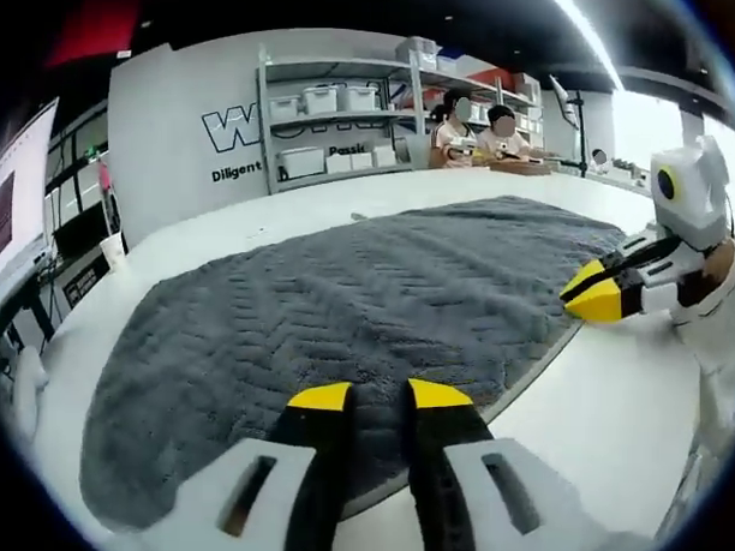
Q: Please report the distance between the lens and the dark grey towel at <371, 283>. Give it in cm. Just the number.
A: 21.4
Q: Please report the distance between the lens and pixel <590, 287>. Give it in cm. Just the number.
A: 14.2
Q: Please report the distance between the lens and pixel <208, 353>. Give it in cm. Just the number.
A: 14.7
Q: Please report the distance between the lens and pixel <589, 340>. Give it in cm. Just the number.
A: 11.6
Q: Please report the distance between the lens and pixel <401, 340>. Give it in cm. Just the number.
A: 14.9
